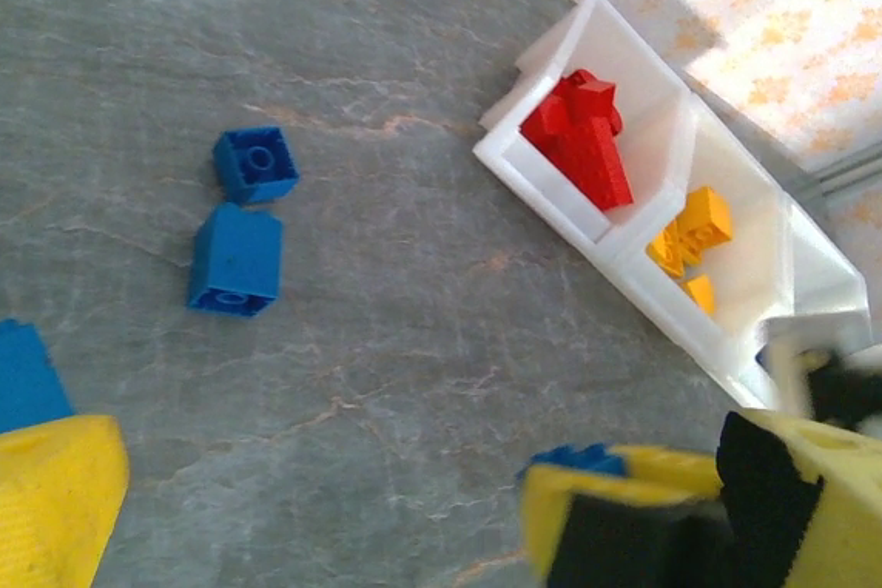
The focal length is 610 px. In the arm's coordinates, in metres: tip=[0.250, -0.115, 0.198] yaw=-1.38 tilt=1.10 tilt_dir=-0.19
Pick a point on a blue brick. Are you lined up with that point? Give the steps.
Blue brick: at (238, 244)
Where the gripper would land, going straight down: (130, 516)
Offset right in the image ≈ 0.016 m
Offset up in the image ≈ 0.107 m
Image right, in the arm's axes = (cos(yaw), sin(yaw)) = (cos(-1.38), sin(-1.38)) = (0.190, -0.982)
Image up, in the arm's axes = (-sin(yaw), cos(yaw)) = (0.982, 0.190)
Move = offset right × image right + offset up × image up = 0.016 × (0.190, -0.982) + 0.107 × (0.982, 0.190) = (0.108, 0.005) m
New position = tip + move = (0.250, -0.115) + (0.108, 0.005) = (0.358, -0.110) m
Length of the move = √(0.108² + 0.005²) = 0.108 m
Lined up (within 0.02 m)? 0.108 ≥ 0.02, so no
